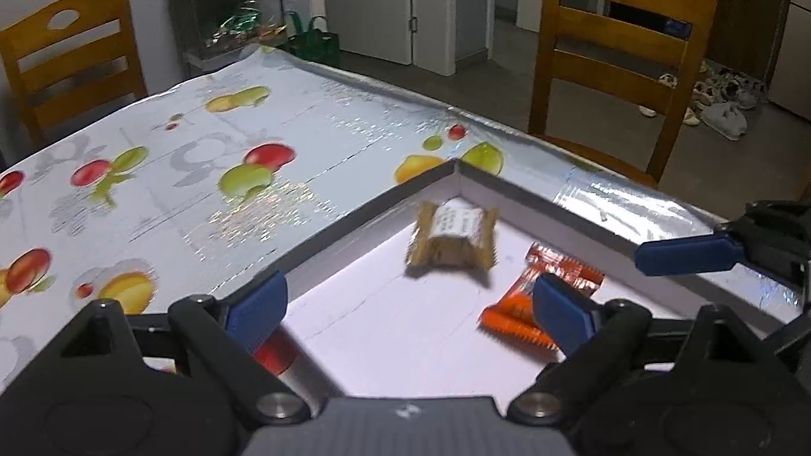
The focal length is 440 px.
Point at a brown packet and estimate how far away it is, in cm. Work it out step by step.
Position in the image: (452, 236)
Edges: (414, 234), (494, 238)
Size in the image = √((494 - 414)² + (238 - 234)²) = 80 px
Real size ≈ 5.6 cm
Depth = focal length · real size / size in the image = 440 · 5.6 / 80 = 30.8 cm
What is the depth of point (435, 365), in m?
0.24
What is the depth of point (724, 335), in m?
0.07
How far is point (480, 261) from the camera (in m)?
0.29
